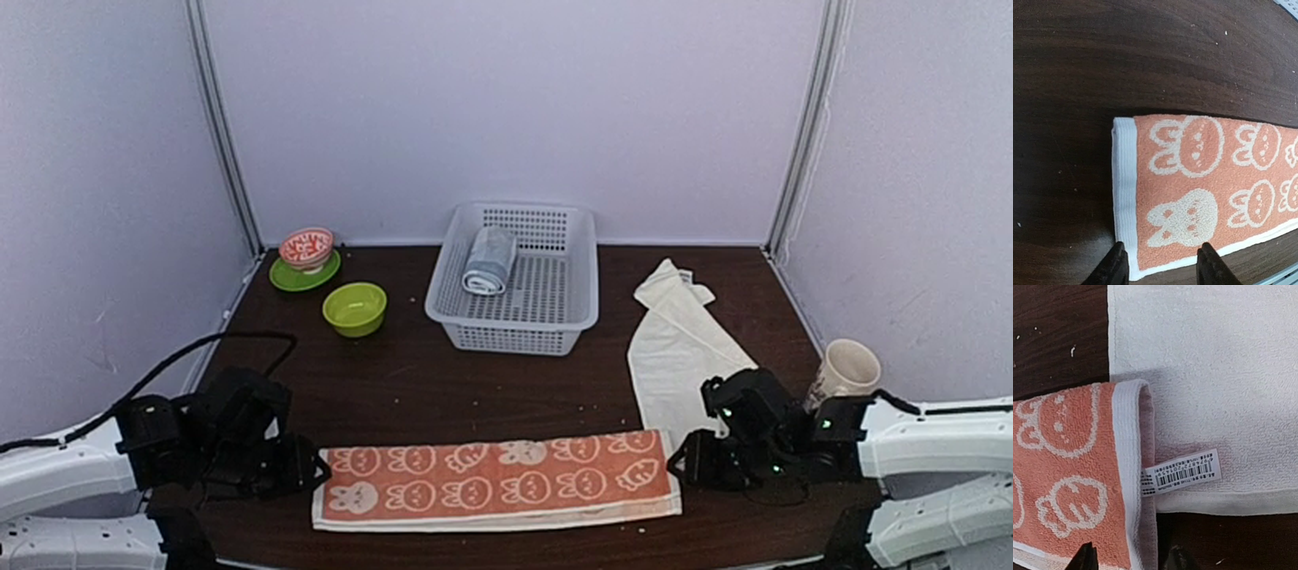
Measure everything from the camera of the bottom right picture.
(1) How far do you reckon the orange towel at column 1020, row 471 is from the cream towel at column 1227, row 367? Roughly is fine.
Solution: Around 146 mm
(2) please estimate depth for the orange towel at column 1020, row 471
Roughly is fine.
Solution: Around 142 mm
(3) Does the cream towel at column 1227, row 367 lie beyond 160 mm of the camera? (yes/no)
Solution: No
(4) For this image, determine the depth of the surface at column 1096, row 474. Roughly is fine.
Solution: Around 119 mm
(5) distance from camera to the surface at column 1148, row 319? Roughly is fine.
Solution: Around 127 mm
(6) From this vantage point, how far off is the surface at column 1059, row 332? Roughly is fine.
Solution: Around 149 mm
